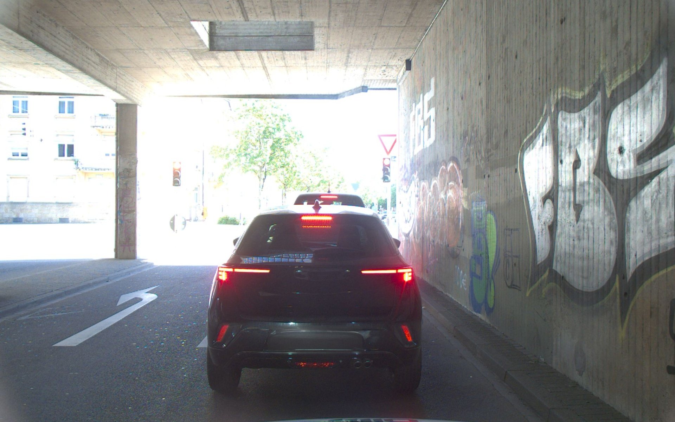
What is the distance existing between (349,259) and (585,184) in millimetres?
2089

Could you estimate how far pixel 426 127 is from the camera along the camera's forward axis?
38.6ft

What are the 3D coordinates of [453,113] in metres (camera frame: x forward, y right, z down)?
(9.46, 1.84, -1.50)

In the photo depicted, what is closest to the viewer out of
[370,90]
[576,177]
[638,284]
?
[638,284]

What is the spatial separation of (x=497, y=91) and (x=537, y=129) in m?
1.37

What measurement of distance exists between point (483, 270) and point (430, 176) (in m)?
3.95

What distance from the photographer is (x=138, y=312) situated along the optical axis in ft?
26.8

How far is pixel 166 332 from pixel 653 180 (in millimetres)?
5536

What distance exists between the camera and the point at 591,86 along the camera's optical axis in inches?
184

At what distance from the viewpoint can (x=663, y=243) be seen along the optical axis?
12.1 feet

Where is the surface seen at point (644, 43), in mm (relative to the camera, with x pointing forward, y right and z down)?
(3934, 2093, -1087)

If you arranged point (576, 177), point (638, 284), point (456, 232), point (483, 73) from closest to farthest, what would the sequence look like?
1. point (638, 284)
2. point (576, 177)
3. point (483, 73)
4. point (456, 232)

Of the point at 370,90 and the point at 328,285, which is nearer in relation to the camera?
the point at 328,285

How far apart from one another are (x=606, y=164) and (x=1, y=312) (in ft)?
25.2

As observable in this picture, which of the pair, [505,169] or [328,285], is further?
[505,169]

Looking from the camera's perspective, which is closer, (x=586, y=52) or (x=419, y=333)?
(x=419, y=333)

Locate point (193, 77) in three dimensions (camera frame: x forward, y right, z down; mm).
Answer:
(14995, -3955, -3263)

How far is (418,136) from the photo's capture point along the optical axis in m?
12.8

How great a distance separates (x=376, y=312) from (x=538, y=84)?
299cm

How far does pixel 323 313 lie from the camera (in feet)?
14.1

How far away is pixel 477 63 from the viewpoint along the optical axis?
8.02 m

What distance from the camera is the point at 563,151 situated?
520 centimetres

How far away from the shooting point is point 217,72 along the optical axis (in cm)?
1452
